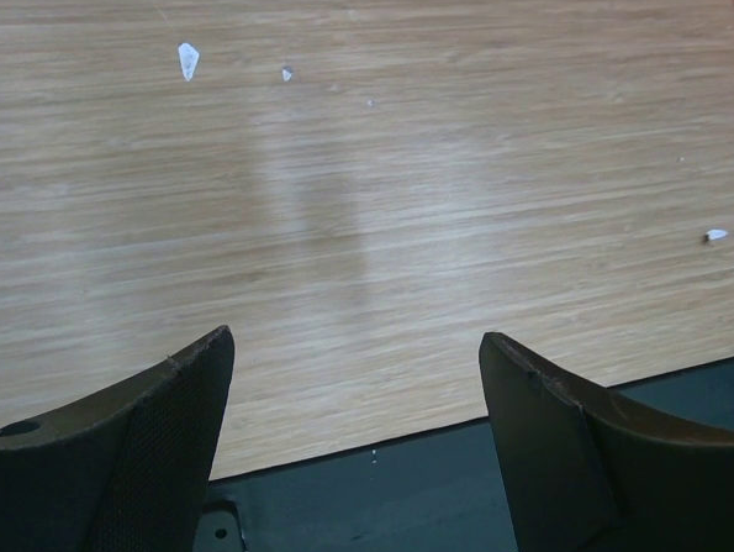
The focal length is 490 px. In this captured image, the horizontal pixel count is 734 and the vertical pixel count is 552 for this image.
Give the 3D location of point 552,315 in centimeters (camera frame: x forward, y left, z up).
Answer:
(30.6, -11.8, -2.5)

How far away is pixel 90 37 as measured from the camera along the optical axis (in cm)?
22.1

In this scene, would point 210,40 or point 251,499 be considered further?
point 251,499

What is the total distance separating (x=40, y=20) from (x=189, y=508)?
0.733 feet

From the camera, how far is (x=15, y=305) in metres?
0.23

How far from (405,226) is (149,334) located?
0.15m

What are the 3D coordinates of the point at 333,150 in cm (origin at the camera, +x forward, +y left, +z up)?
(25.6, 1.7, 6.6)

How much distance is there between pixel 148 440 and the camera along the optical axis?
3.49 inches

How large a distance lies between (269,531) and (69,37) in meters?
0.28

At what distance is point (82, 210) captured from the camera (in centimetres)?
23.3

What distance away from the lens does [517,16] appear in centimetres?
26.6

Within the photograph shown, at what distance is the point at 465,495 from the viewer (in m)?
0.31

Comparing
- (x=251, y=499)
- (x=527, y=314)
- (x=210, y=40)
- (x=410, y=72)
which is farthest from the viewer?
(x=527, y=314)

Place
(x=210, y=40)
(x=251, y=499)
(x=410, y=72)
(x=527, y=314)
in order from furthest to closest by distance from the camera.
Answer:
1. (x=527, y=314)
2. (x=251, y=499)
3. (x=410, y=72)
4. (x=210, y=40)

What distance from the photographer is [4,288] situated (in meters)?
0.23

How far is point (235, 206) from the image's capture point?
249mm

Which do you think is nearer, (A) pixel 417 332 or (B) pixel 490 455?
(A) pixel 417 332

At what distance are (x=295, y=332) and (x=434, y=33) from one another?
0.18 metres

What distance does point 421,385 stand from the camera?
29.3cm

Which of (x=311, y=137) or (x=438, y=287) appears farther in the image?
(x=438, y=287)

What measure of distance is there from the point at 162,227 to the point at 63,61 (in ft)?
0.28

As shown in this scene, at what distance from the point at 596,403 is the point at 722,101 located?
0.32m

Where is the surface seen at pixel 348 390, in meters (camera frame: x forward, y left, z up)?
(0.283, 0.011, -0.067)
